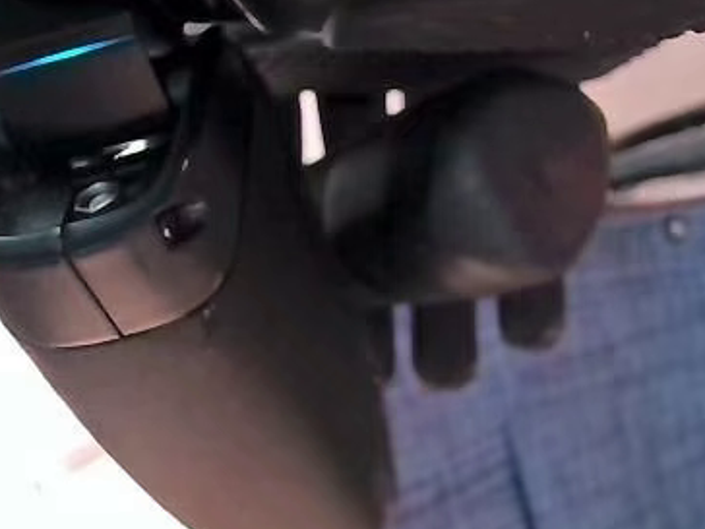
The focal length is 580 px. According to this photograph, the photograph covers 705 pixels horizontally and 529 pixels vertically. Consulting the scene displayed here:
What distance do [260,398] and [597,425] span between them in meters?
0.279

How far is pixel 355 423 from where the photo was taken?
0.101 meters

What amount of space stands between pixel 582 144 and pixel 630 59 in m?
0.015

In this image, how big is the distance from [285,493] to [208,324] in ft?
0.141

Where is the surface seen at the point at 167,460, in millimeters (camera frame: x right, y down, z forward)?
(-27, 29, 87)

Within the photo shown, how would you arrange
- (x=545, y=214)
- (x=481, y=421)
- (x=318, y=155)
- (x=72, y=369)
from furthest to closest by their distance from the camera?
(x=481, y=421) > (x=318, y=155) > (x=545, y=214) > (x=72, y=369)

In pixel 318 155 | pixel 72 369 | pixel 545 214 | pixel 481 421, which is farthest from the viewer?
pixel 481 421

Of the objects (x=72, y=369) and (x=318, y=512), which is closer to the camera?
(x=72, y=369)

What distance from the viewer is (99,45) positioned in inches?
2.21

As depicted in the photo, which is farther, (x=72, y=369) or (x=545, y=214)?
(x=545, y=214)

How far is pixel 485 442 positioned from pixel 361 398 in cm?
20.0

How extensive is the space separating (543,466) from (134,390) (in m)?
0.268

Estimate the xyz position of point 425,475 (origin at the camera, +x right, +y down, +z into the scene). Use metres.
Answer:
(0.033, 0.096, 0.261)

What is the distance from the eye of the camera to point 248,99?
0.068 metres

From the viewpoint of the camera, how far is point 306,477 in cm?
9.7

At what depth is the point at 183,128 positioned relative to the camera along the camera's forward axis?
60 millimetres

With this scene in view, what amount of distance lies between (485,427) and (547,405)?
0.137ft

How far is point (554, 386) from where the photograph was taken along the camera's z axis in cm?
30.7

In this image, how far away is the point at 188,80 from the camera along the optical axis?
0.204ft

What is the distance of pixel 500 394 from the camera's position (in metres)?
0.292

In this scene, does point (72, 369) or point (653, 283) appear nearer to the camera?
point (72, 369)

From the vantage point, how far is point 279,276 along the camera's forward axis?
78mm

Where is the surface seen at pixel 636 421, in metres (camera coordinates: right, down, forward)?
(0.161, 0.089, 0.324)
